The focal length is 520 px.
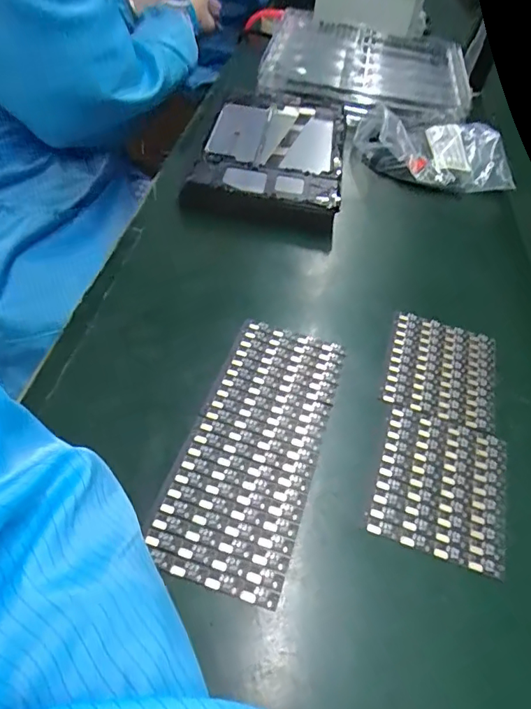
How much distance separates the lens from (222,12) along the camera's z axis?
94.6cm

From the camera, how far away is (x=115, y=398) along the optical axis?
369 millimetres

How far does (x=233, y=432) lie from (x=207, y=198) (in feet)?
0.901

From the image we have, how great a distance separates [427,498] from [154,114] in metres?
0.692

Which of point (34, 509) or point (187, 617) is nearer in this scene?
point (34, 509)

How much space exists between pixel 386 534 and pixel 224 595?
0.102 meters

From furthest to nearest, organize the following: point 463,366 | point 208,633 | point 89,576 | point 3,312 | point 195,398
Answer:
1. point 3,312
2. point 463,366
3. point 195,398
4. point 208,633
5. point 89,576

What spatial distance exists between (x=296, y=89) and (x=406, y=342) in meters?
0.446

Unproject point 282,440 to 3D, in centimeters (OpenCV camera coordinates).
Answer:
(1.1, 5.7, 34.6)

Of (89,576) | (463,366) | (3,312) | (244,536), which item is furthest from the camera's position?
(3,312)

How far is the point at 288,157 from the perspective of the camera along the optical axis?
57.3 centimetres

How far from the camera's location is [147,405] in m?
0.362

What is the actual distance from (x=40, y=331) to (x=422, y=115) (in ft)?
2.001

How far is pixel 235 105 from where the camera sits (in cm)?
66.5

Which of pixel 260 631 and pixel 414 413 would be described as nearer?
pixel 260 631

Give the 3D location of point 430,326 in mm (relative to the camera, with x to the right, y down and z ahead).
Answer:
(139, -24, 437)

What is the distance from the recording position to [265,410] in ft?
1.183

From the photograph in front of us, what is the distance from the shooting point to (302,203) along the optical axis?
52.1 centimetres

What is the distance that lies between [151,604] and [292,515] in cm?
12.0

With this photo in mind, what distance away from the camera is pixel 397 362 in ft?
1.328

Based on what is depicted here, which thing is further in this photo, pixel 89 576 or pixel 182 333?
pixel 182 333

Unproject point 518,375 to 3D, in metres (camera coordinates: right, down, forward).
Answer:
(0.200, 0.017, 0.409)

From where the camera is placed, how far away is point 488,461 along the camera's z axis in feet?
1.148
